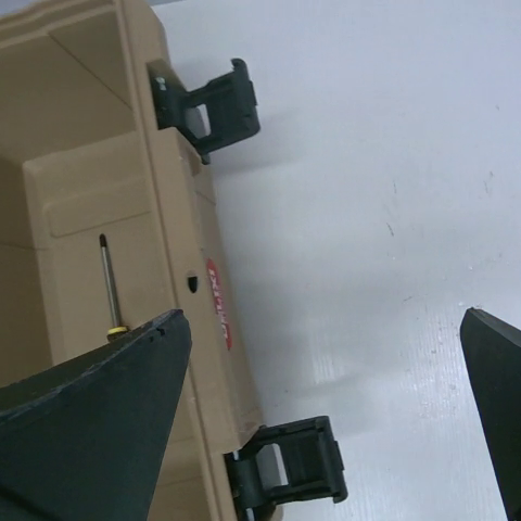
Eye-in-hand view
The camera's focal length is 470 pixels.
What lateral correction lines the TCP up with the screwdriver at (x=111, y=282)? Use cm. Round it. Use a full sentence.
To be in line with the screwdriver at (x=111, y=282), the fingertips should slide 22 cm to the left.
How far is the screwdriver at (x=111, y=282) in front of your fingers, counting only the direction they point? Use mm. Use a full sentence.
In the gripper's forward direction, the gap from the tips to the screwdriver at (x=111, y=282) measures 199 mm.
